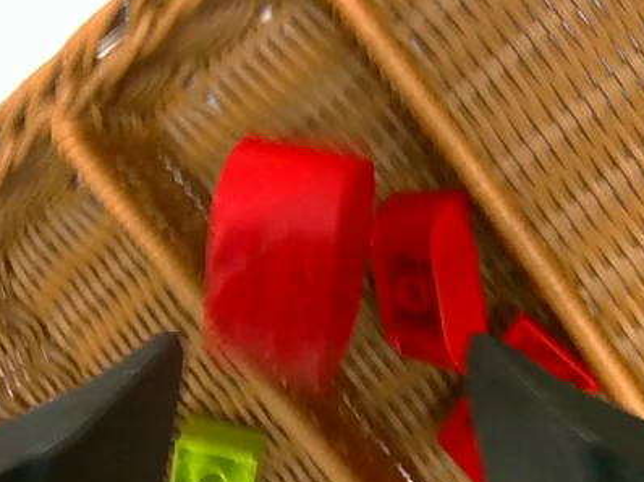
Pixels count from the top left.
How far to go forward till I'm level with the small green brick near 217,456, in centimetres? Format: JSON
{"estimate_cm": 1.8}
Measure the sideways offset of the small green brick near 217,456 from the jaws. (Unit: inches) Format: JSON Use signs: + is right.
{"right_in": -1.6}
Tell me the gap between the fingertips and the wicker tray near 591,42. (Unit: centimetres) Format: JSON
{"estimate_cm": 13.8}
